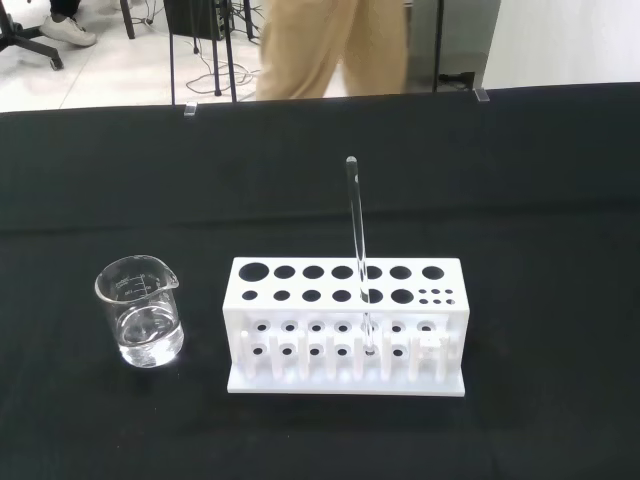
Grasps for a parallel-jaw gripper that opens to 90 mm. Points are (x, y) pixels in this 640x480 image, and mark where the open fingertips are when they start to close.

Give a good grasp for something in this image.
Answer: [[93, 314], [185, 284]]

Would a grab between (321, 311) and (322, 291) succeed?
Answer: No

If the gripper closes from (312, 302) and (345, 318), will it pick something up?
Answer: No

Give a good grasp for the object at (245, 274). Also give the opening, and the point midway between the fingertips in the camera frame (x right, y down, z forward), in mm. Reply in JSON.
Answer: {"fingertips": [[342, 202], [343, 182]], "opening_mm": 28, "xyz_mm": [16, -39, 482]}

